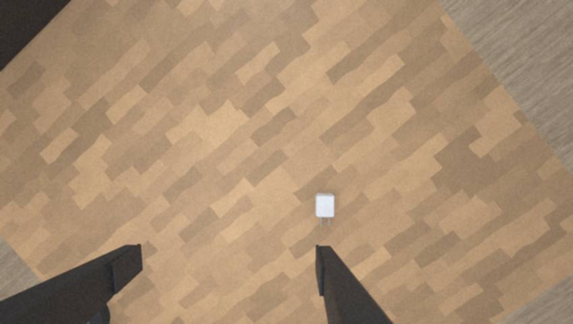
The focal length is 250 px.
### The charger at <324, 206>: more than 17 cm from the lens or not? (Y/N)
Y

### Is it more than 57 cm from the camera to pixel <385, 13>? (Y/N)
N

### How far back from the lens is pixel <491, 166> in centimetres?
Approx. 39.0 cm

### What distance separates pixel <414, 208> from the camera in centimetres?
Approx. 40.3 cm

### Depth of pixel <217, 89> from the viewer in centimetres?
Approx. 40.2 cm

